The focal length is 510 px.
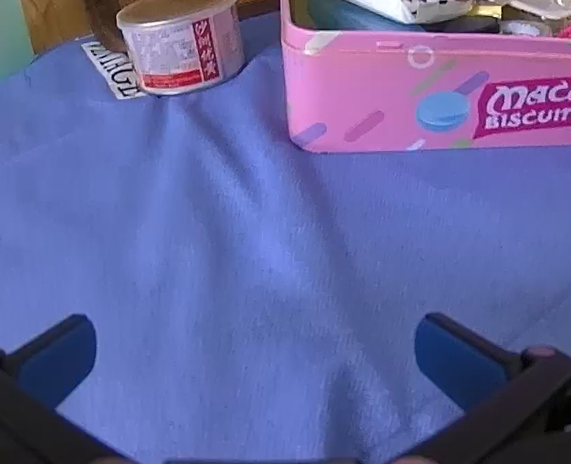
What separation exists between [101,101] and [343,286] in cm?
22.6

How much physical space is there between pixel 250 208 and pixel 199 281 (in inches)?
1.79

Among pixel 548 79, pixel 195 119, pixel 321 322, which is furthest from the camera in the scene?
pixel 195 119

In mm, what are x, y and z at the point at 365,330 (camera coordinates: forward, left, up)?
(190, -30, -37)

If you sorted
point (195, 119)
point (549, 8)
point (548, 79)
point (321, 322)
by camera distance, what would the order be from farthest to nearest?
point (549, 8) → point (195, 119) → point (548, 79) → point (321, 322)

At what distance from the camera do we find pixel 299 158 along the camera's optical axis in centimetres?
26.1

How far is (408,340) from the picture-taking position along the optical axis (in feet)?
0.608

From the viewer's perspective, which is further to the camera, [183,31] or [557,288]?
[183,31]

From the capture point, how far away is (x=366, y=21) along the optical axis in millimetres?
293

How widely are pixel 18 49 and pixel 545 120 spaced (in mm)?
439

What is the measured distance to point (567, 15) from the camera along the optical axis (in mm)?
337

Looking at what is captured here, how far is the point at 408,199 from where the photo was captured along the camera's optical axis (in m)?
0.237

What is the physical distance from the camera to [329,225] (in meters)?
0.228

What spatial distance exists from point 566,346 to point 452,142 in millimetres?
125

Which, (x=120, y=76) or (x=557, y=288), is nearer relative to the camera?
(x=557, y=288)

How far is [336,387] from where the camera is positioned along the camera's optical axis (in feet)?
0.571

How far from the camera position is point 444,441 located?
0.068 metres

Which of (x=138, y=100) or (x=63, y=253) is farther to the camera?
(x=138, y=100)

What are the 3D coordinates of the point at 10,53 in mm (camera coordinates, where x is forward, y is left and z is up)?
(406, 257, 164)

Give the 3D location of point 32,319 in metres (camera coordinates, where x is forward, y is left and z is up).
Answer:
(0.200, 0.109, -0.040)

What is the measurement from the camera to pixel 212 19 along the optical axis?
295 mm

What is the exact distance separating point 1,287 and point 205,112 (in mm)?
156

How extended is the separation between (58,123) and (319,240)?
206 millimetres
